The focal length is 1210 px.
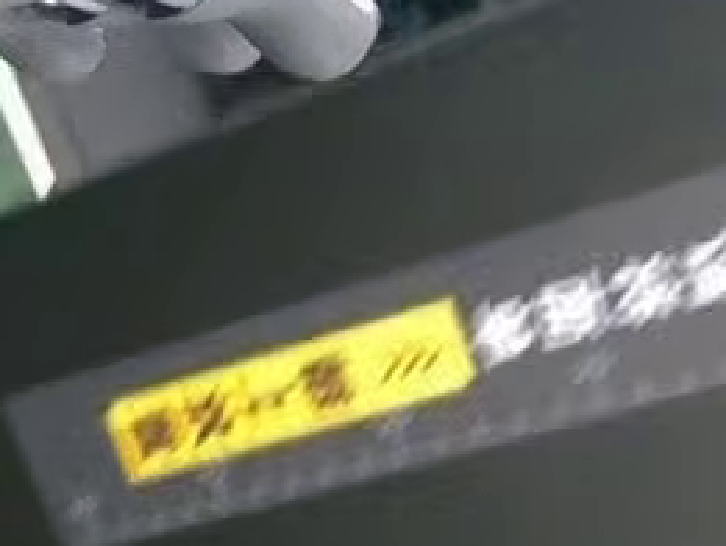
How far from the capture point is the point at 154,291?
0.30 metres

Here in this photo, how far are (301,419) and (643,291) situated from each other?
0.08 meters

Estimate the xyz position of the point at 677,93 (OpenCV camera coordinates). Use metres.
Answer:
(0.063, -0.036, 0.280)

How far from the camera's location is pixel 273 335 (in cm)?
29.6

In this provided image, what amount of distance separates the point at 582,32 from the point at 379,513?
11.9 centimetres

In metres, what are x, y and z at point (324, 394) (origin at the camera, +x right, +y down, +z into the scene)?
(-0.010, 0.030, 0.298)

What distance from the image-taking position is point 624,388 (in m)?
0.29

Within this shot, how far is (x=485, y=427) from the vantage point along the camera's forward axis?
0.974ft

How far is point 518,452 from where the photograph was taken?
0.30 m

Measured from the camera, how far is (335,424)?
0.983 ft

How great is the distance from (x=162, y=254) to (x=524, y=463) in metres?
0.10

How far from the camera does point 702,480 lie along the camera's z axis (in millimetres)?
296

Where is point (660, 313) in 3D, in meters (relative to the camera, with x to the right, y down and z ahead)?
(0.063, 0.010, 0.289)

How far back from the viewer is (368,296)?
29.2 centimetres

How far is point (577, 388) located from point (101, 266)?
0.12 meters

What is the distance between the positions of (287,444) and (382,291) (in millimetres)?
45

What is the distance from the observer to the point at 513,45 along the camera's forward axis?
0.917 feet
